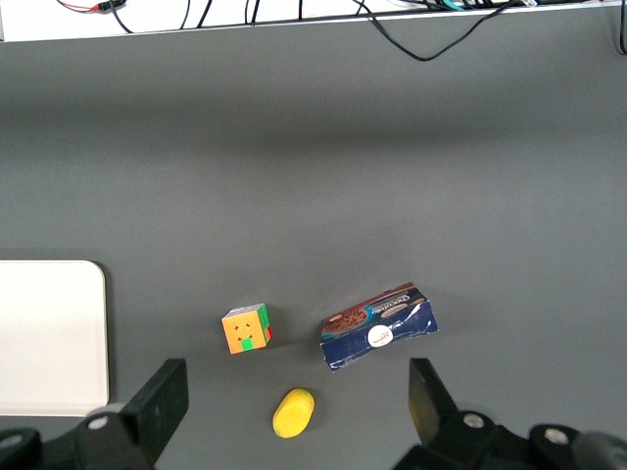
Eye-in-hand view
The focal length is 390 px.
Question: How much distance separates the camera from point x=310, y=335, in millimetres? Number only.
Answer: 630

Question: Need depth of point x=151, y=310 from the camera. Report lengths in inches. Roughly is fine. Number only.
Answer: 25

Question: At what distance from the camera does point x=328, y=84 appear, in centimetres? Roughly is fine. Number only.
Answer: 62

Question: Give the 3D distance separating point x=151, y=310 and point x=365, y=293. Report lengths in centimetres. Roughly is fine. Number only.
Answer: 35

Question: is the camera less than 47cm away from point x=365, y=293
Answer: No

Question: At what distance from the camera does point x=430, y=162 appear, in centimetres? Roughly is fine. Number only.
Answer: 62

